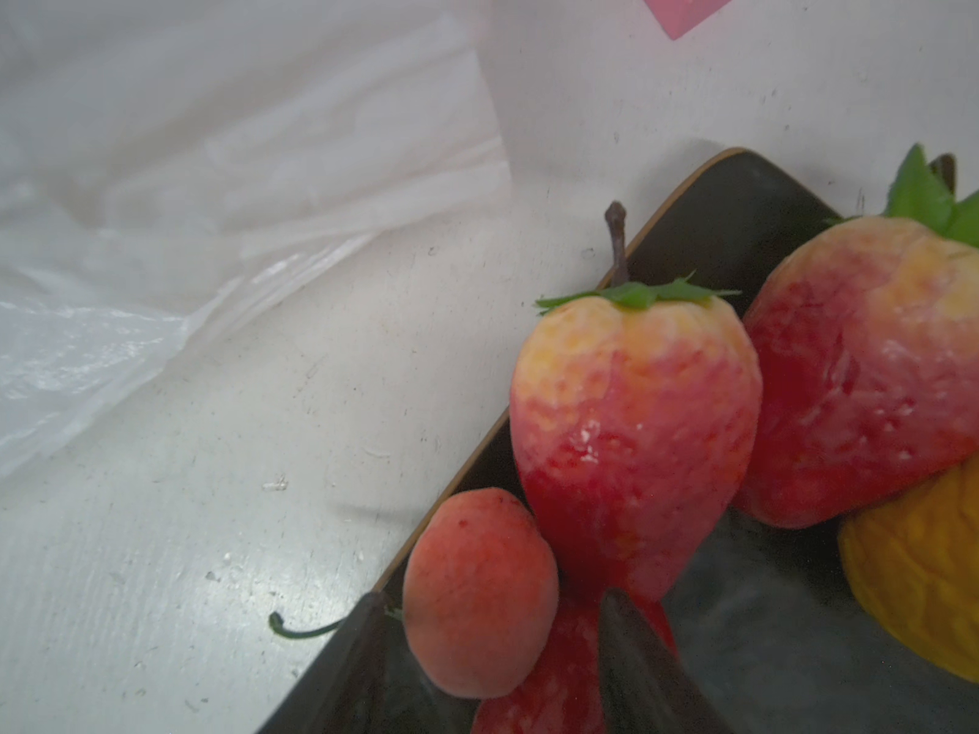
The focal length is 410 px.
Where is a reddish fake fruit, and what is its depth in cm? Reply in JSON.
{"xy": [482, 569], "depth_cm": 9.1}
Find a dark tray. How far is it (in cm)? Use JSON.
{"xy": [788, 656], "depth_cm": 12.6}
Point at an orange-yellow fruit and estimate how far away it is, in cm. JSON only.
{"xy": [935, 548], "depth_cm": 9.3}
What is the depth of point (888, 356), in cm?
8.6
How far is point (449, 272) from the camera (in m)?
0.145
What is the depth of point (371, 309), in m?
0.145
